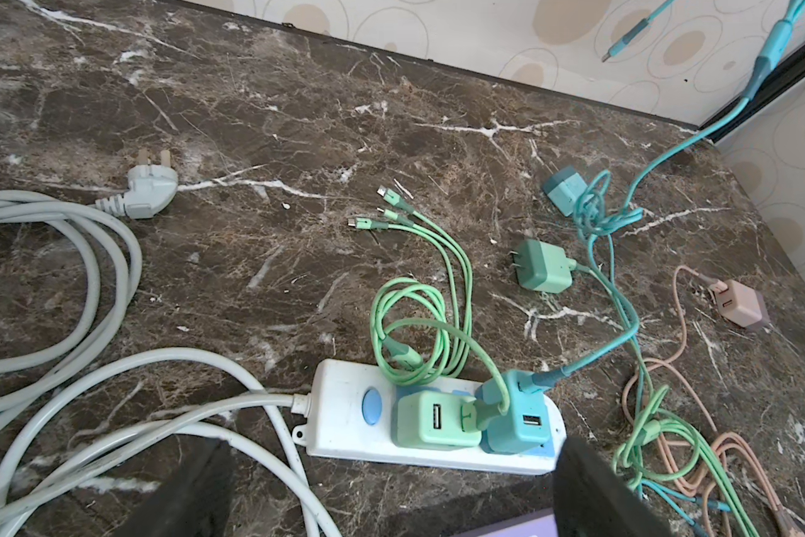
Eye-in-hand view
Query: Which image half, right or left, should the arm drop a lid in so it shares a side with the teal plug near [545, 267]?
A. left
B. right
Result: B
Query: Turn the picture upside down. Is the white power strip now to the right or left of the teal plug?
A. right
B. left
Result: A
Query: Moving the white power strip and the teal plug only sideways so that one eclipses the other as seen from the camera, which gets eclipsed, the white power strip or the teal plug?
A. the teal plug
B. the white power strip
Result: A
